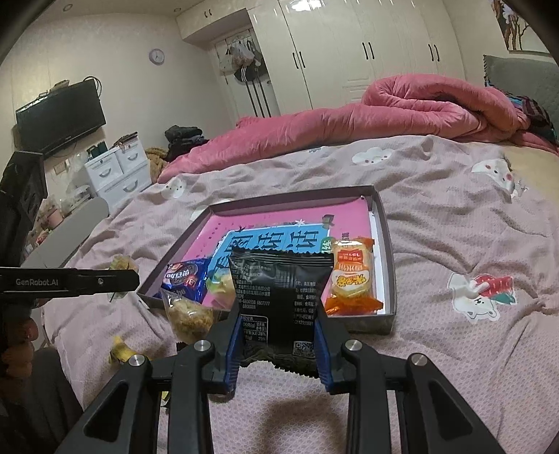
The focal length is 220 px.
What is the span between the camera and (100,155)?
1.082m

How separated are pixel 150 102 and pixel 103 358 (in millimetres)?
2478

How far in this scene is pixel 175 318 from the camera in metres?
0.178

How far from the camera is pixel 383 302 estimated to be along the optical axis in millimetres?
176

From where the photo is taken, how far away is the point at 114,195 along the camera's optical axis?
1.207 meters

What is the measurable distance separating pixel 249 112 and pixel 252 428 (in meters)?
3.599

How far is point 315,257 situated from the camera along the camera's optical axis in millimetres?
104

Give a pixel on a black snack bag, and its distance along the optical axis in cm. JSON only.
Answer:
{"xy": [281, 285], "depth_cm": 9.5}

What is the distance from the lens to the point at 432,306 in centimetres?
15.5

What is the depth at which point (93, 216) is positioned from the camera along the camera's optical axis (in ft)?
3.333

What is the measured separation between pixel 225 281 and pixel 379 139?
0.475 metres

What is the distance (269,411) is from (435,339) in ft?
0.455

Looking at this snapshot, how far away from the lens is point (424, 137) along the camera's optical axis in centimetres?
40.0

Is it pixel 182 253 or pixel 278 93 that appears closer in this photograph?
pixel 182 253

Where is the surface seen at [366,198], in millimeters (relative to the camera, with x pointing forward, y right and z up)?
(313, 130, 44)

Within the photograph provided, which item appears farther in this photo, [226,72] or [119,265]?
[226,72]

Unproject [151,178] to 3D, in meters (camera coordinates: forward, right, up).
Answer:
(1.509, -1.002, 0.401)

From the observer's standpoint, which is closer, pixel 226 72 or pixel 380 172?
pixel 380 172

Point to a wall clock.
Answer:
(156,56)

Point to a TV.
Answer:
(60, 115)
